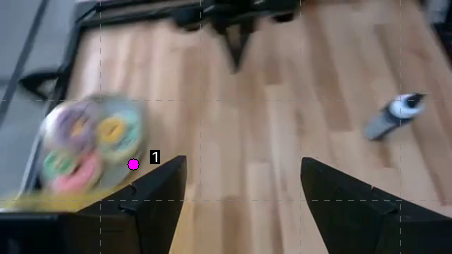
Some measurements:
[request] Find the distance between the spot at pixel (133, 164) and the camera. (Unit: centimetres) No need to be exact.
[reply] 38 centimetres
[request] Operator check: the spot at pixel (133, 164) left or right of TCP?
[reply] left
